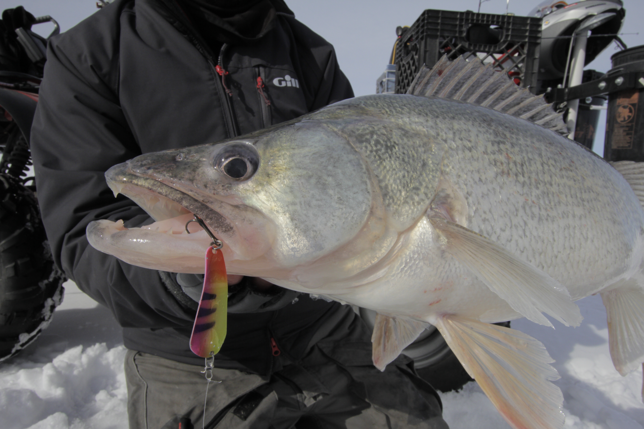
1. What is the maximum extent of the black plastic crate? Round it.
about 32 centimeters
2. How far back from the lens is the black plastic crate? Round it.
about 94 centimeters
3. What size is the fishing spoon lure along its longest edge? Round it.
about 9 centimeters
